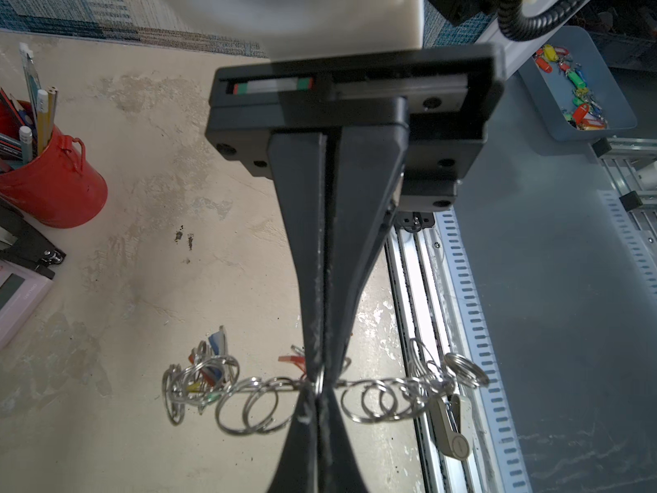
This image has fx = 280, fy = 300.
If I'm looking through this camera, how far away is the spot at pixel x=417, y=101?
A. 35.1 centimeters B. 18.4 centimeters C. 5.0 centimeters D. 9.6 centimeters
D
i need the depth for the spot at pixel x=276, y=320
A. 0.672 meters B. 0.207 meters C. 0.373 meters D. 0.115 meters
C
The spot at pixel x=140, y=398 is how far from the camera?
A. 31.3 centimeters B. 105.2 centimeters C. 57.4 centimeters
A
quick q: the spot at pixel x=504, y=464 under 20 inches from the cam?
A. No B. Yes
B
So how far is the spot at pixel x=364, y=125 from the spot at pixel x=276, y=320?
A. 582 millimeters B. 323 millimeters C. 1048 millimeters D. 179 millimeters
B
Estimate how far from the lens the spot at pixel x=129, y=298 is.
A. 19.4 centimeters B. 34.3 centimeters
B
